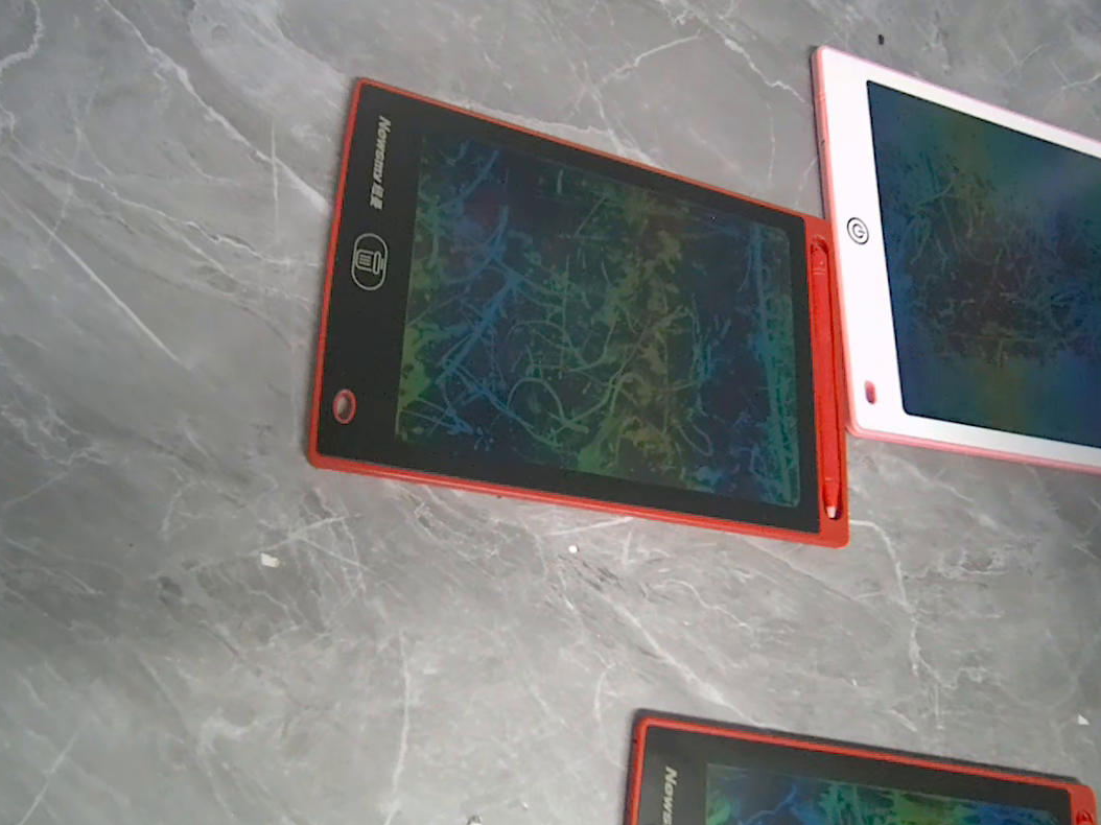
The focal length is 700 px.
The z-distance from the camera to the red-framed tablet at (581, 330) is 27.5 cm.
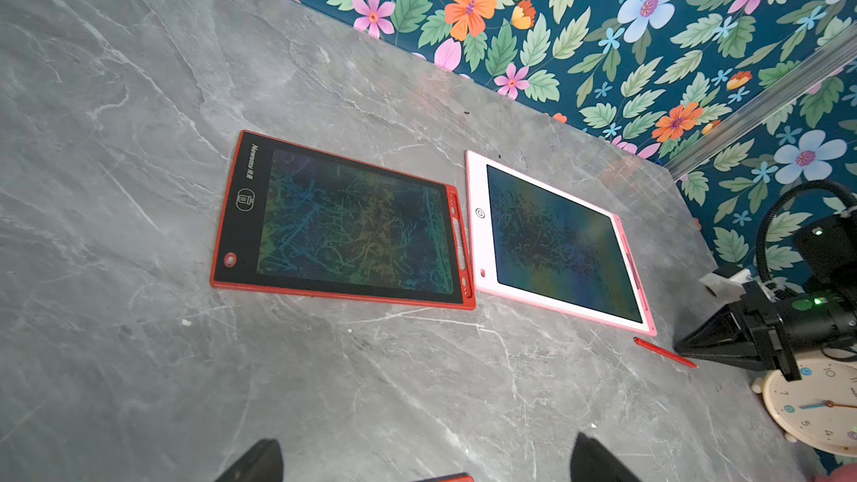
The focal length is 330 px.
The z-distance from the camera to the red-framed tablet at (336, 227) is 29.4 cm.
